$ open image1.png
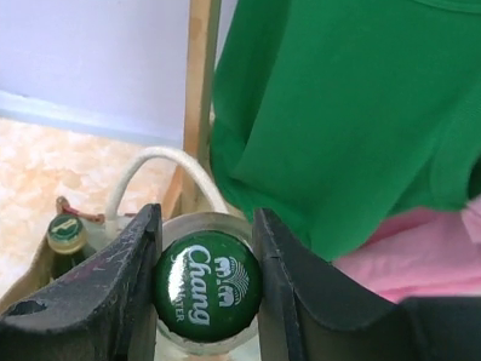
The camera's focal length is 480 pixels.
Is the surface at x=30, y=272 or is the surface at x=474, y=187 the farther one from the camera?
The surface at x=30, y=272.
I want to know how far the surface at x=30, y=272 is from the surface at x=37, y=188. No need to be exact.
Approx. 24 cm.
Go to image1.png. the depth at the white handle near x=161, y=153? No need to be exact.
Approx. 33 cm.
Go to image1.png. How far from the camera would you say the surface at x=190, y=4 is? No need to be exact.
Approx. 36 cm.
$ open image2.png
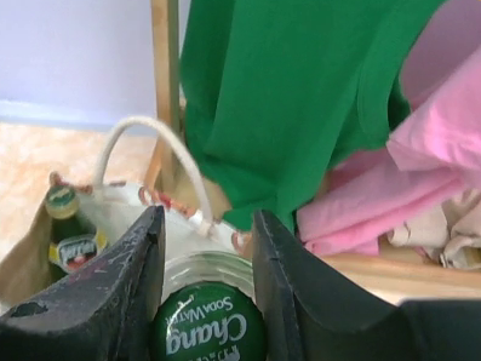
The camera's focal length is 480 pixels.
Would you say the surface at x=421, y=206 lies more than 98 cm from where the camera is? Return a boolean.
False
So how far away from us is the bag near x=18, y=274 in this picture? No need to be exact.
Approx. 42 cm.
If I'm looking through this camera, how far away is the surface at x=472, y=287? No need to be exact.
Approx. 55 cm.
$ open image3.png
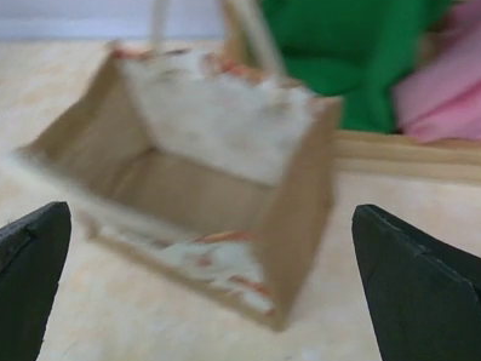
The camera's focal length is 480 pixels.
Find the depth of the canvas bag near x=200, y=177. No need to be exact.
Approx. 50 cm.
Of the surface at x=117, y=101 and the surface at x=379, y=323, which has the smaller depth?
The surface at x=379, y=323.
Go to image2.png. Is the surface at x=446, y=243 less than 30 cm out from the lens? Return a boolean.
False
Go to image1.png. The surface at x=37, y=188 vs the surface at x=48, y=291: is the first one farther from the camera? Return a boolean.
True
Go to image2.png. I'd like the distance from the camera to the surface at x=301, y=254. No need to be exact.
Approx. 10 cm.
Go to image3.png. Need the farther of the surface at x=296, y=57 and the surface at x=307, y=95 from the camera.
The surface at x=296, y=57.
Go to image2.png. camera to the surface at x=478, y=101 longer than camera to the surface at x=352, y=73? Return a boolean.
False
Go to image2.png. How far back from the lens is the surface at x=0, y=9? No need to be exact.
Approx. 60 cm.
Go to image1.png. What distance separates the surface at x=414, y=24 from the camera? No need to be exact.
Approx. 27 cm.
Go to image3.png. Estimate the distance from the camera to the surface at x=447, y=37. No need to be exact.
Approx. 39 cm.
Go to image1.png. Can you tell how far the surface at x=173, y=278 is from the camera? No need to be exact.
Approx. 11 cm.
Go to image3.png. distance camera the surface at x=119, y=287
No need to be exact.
Approx. 45 cm.
